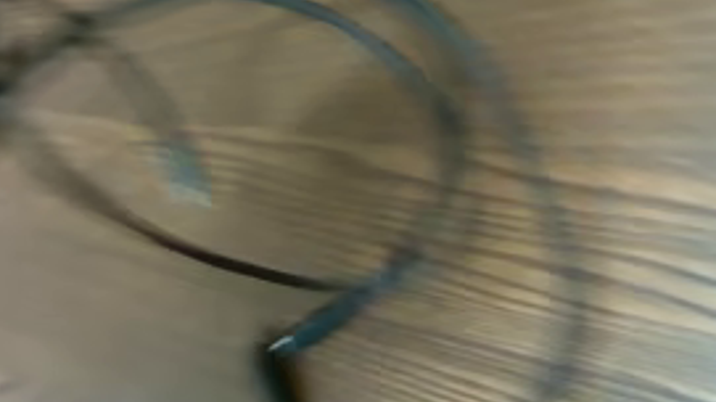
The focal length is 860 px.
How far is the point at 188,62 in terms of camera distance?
1.615 feet

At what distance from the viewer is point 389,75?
38.7 cm

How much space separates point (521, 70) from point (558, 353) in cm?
11.4

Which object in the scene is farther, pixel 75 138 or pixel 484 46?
pixel 75 138

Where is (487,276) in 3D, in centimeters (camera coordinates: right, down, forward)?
(5.1, 2.9, 33.1)

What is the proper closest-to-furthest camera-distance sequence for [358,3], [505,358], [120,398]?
1. [505,358]
2. [358,3]
3. [120,398]

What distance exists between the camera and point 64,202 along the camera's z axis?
54.5 cm

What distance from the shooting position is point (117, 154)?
517 mm

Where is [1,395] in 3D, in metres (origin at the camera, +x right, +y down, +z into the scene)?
(-0.210, 0.116, 0.543)

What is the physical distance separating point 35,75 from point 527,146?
40.0 cm

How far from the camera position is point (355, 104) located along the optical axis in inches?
15.69

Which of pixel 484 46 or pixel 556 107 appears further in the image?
pixel 484 46

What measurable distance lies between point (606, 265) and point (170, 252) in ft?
0.818

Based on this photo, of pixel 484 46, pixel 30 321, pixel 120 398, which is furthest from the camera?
pixel 30 321

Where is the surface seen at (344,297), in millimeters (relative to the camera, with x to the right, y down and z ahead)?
(-4, 42, 377)

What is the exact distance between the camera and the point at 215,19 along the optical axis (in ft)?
1.586

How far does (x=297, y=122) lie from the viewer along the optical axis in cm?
42.2

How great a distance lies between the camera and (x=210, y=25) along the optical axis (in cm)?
48.7

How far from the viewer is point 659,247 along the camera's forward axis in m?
0.286

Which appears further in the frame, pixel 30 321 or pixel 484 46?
pixel 30 321

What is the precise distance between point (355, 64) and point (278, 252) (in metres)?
0.095

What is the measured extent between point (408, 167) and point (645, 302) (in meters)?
0.123

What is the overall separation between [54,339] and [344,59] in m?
0.249
